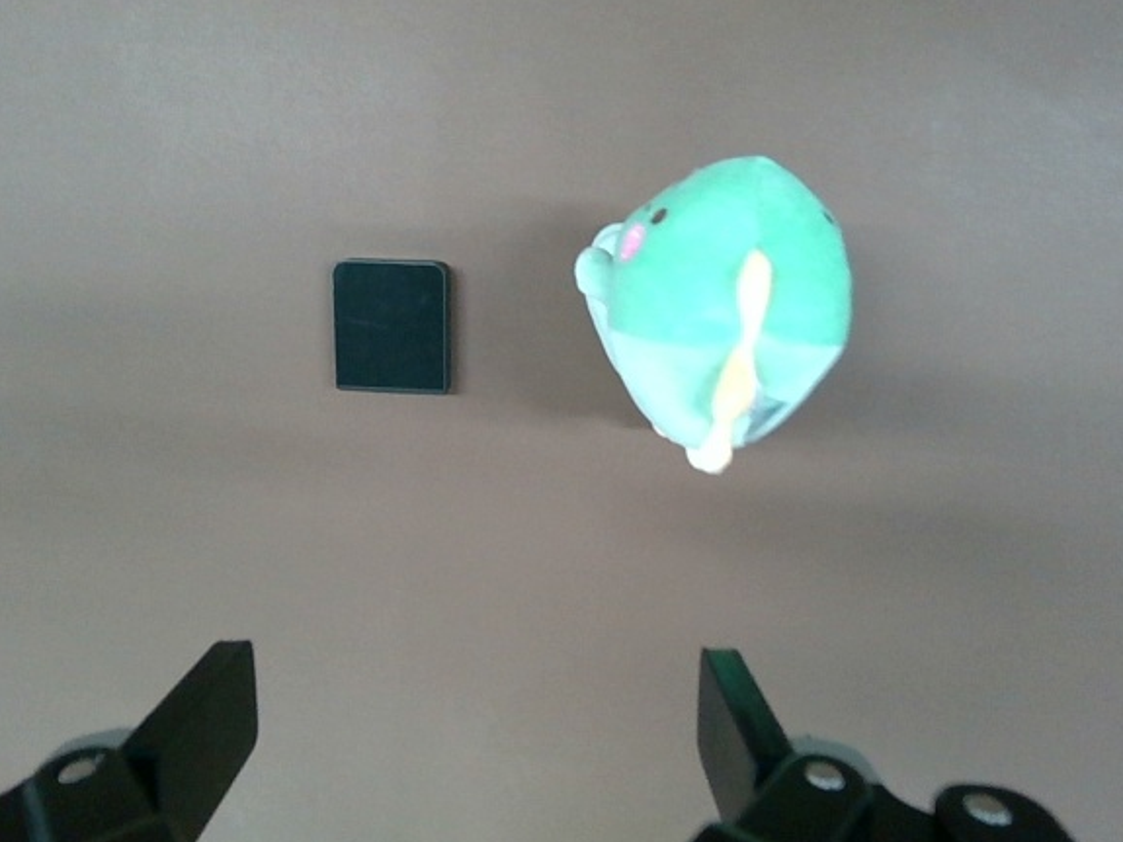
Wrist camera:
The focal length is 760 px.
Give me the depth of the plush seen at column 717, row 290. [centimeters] 29.7 cm
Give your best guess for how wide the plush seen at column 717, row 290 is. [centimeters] 11.0 cm
